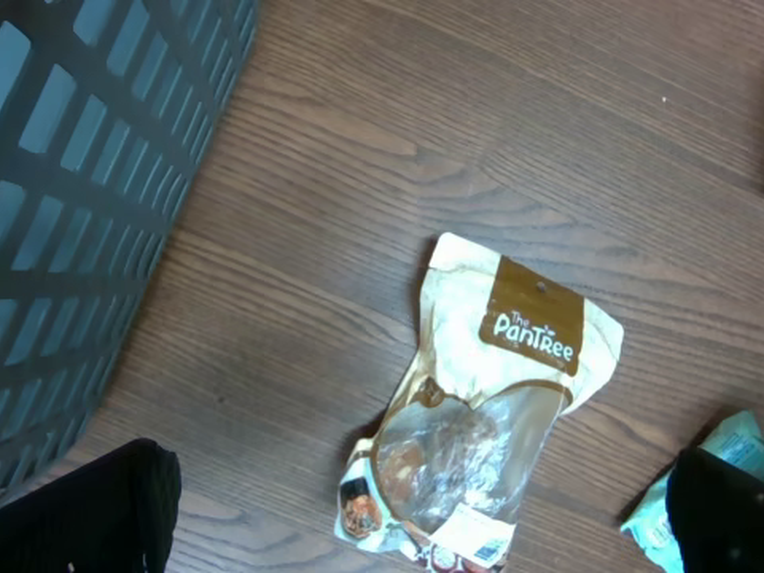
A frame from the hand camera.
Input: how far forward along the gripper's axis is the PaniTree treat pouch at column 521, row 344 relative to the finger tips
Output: 0.210 m
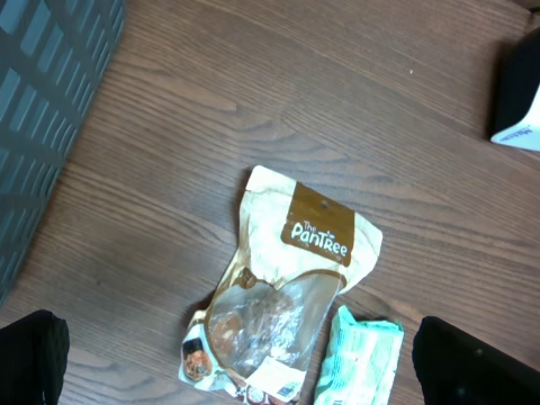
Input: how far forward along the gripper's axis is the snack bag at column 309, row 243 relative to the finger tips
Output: 0.211 m
